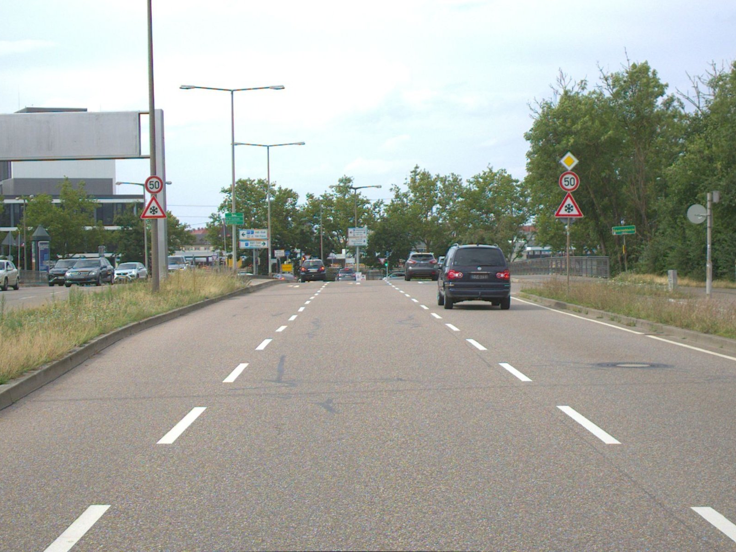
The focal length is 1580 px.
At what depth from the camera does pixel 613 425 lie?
1371cm

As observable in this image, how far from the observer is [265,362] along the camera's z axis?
70.4 feet

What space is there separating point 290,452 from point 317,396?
463cm

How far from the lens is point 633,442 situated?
12.6 meters

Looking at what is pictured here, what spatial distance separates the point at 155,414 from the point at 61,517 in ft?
18.6

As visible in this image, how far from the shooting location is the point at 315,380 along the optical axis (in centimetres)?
1853

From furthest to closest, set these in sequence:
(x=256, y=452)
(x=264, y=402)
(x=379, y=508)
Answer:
(x=264, y=402) → (x=256, y=452) → (x=379, y=508)

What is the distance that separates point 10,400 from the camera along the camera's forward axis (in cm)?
1475

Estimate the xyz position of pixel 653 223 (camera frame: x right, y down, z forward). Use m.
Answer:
(13.07, -2.40, 72.33)

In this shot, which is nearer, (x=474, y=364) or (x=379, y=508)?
(x=379, y=508)

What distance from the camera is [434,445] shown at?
40.3 ft

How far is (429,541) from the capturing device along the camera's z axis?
27.6ft

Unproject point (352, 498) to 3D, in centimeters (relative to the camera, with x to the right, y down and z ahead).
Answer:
(-10, 137, 975)

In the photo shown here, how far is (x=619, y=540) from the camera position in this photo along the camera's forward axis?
8.40 metres

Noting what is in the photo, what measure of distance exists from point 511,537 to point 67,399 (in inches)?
339

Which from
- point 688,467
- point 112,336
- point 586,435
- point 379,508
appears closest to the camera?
point 379,508

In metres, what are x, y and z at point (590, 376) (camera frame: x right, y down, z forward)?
(2.71, 1.22, 19.22)

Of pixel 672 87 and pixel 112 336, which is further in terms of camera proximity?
pixel 672 87

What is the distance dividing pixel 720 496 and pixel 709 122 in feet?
231

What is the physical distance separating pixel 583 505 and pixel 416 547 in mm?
1701

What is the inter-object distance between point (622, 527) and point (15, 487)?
3907 millimetres

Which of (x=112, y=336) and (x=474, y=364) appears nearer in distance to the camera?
(x=474, y=364)

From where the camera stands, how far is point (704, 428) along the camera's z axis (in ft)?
44.5
